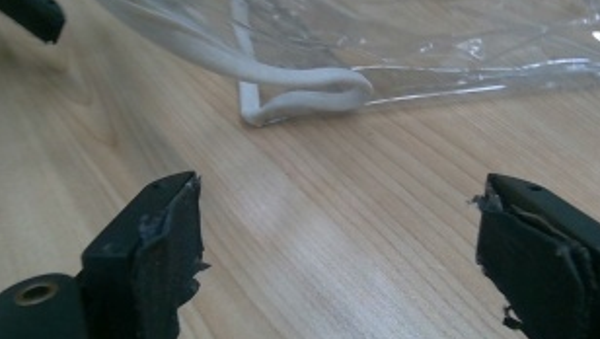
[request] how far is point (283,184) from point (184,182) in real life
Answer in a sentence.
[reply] It comes to 0.105m.
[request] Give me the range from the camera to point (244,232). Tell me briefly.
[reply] Roughly 0.182m from the viewpoint.
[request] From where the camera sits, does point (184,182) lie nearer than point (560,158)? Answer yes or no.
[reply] yes
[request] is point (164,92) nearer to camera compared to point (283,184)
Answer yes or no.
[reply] no
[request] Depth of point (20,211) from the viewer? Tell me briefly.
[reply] Maybe 0.196m.
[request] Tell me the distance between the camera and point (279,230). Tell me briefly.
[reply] Maybe 0.182m.
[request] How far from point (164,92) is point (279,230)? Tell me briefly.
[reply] 0.115m
